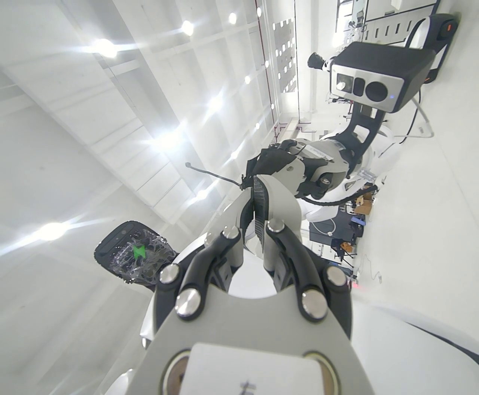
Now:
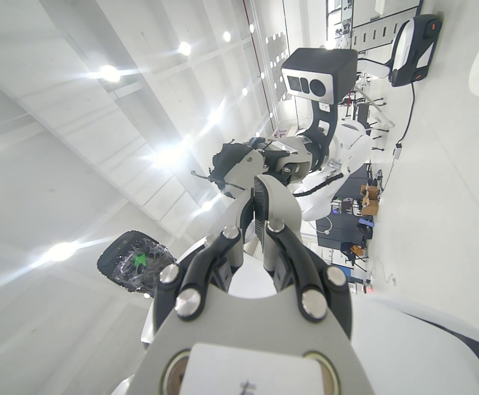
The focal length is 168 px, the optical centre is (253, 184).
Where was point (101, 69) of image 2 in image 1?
[96, 42]
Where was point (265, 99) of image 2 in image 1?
[267, 89]
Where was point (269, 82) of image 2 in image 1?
[273, 71]
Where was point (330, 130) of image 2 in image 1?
[369, 137]
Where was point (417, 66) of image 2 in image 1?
[430, 67]
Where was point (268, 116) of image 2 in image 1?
[269, 107]
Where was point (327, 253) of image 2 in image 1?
[317, 247]
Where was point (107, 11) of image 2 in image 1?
out of view
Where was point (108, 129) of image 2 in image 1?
[102, 109]
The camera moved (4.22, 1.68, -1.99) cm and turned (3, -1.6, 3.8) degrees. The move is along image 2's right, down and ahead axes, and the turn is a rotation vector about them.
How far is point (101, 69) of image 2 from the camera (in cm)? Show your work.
Match in image 1: (96, 42)
Lens distortion: small
With the camera's turn undone = (96, 42) rotated by (-3, 1.6, -3.8) degrees = (102, 69)
Parallax in x = 102 - 101 = 1 px, too small to triangulate
Estimated depth ≈ 246.5 cm
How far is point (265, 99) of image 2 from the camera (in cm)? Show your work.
Match in image 1: (267, 89)
Lens distortion: small
With the camera's turn undone = (267, 89) rotated by (-3, 1.6, -3.8) degrees = (265, 99)
Parallax in x = 265 - 265 = 0 px, too small to triangulate
Estimated depth ≈ 689.5 cm
